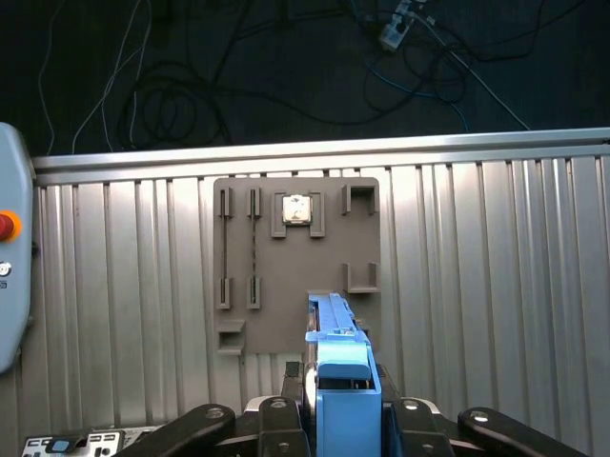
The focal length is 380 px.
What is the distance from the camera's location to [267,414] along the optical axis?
0.108 meters

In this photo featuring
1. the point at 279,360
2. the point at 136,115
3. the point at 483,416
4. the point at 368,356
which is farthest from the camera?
the point at 136,115

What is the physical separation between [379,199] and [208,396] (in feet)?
1.074

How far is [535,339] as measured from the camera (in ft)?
1.555

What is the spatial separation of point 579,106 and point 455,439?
5.246ft

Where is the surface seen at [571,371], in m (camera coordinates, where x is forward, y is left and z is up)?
(0.473, -0.338, -0.176)

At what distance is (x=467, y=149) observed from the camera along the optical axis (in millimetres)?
483

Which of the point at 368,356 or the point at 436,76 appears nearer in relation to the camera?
the point at 368,356

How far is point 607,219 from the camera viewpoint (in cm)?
48.2

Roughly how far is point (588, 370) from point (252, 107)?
116.3 cm

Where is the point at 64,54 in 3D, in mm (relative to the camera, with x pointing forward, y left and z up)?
(1302, 840, 624)

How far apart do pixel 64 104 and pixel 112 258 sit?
3.688 feet

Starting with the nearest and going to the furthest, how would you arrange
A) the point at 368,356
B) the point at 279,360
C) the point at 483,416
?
the point at 483,416 < the point at 368,356 < the point at 279,360

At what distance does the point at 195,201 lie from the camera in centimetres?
47.6

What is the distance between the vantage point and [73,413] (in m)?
0.464

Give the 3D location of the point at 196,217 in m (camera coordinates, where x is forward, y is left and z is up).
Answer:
(0.475, 0.136, 0.020)

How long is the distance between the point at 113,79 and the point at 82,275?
108.8 centimetres

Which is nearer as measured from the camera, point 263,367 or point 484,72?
point 263,367

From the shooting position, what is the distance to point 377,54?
51.57 inches

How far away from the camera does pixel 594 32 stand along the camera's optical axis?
1.315 m

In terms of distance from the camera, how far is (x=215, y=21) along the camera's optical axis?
130.5 centimetres

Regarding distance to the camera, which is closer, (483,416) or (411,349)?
(483,416)

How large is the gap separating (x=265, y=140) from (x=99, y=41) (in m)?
0.680
